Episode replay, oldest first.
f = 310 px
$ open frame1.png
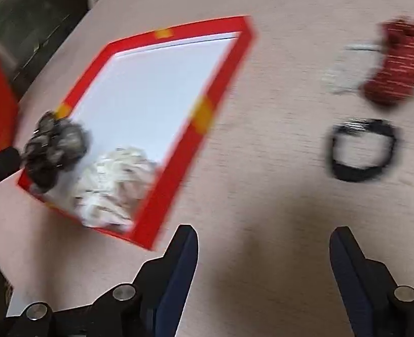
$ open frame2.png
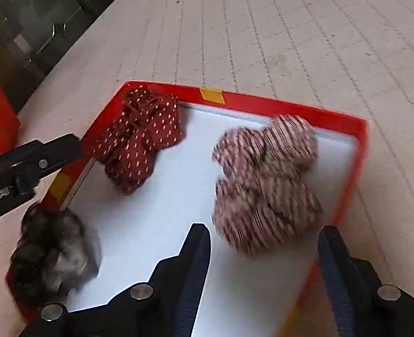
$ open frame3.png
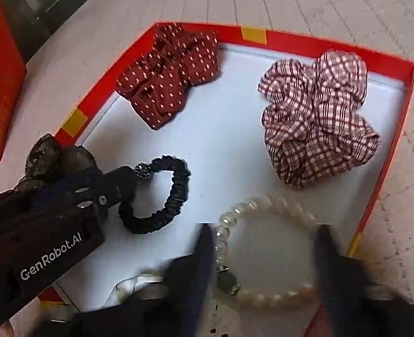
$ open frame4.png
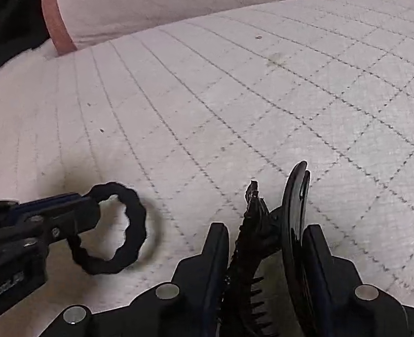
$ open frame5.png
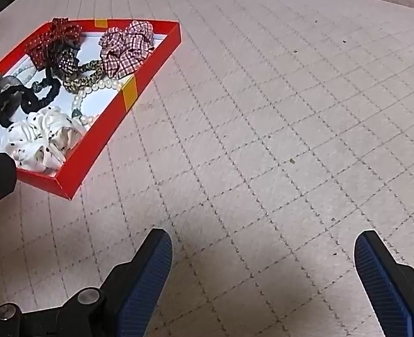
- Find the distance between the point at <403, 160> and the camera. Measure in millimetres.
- Depth: 241 mm.
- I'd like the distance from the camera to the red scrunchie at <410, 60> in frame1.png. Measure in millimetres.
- Close to 163 mm.
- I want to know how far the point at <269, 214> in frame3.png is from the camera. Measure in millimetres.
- Maybe 177 mm.
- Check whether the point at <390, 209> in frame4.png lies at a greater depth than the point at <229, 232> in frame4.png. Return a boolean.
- False
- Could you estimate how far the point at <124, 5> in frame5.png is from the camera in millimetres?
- 499 mm.
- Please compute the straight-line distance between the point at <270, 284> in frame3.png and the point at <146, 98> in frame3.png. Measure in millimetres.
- I'd say 165 mm.
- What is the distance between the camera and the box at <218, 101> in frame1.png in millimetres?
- About 284 mm from the camera.
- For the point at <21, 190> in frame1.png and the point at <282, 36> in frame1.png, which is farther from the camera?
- The point at <21, 190> in frame1.png sits farther back.
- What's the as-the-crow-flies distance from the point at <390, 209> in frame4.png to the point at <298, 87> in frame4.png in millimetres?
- Around 118 mm.
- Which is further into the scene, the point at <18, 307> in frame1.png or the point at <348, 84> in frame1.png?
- The point at <18, 307> in frame1.png is farther.
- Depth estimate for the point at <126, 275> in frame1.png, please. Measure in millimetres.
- Roughly 241 mm from the viewpoint.
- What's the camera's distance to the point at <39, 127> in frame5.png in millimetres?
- Roughly 272 mm.
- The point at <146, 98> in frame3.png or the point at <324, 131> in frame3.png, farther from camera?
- The point at <146, 98> in frame3.png is further.
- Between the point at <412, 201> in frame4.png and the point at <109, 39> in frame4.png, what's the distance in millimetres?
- Around 517 mm.
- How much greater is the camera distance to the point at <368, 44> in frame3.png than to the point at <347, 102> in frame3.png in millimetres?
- Estimated 53 mm.
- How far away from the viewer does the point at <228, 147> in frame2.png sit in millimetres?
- Approximately 206 mm.
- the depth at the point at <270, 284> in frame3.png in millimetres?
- The point at <270, 284> in frame3.png sits about 157 mm away.
